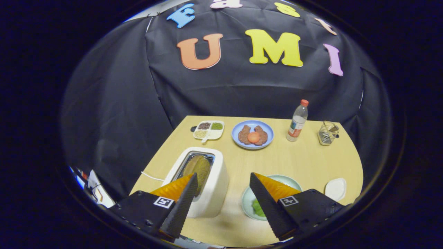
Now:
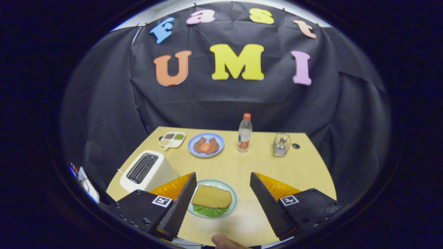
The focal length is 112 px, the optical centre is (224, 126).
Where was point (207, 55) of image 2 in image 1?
[242, 38]
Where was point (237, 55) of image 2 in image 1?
[275, 41]
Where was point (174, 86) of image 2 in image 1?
[205, 70]
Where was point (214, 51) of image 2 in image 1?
[250, 34]
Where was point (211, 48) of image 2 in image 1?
[246, 31]
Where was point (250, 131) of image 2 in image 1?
[304, 119]
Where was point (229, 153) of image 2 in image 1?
[279, 143]
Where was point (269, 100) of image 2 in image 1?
[307, 88]
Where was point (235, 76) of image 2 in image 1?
[275, 61]
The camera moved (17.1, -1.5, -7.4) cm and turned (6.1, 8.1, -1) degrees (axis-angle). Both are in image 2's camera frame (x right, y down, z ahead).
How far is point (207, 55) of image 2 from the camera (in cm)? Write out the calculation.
In image 1: (242, 38)
Lens distortion: too large to triangulate
Depth ≈ 60.9 cm
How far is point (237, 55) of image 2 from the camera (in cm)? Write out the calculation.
In image 1: (275, 41)
Lens distortion: too large to triangulate
Depth ≈ 59.4 cm
